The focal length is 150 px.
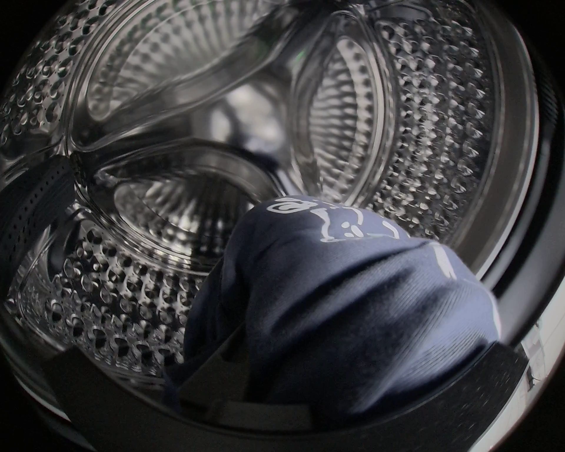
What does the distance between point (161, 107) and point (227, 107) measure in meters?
0.074

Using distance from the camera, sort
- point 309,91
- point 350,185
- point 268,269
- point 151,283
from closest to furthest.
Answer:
point 268,269
point 309,91
point 151,283
point 350,185

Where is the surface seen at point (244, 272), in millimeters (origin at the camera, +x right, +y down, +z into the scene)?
(-18, 23, 71)

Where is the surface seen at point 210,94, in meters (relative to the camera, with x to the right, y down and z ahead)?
(-0.072, -0.133, 0.116)

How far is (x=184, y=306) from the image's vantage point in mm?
189

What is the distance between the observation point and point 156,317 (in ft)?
0.488

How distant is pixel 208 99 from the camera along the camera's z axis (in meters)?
0.119

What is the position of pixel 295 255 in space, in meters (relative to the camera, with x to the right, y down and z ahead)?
(0.005, 0.011, 0.056)

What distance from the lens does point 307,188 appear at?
0.224 m

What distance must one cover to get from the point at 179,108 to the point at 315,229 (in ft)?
0.594

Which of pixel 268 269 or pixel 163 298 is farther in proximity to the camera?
pixel 163 298

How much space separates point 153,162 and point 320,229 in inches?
8.05

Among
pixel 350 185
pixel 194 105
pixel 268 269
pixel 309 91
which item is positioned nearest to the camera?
pixel 268 269

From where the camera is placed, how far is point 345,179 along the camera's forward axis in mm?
264

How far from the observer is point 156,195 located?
168 mm

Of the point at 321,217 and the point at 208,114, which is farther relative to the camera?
the point at 208,114

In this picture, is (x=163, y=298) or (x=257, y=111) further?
(x=163, y=298)

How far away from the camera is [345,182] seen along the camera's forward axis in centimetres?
26.7

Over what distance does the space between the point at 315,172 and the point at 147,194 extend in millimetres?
238

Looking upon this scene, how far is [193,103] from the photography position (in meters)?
0.118

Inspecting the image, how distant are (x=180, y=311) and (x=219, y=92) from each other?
0.926 feet

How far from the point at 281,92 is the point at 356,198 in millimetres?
221

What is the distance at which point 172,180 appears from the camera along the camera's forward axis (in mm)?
167
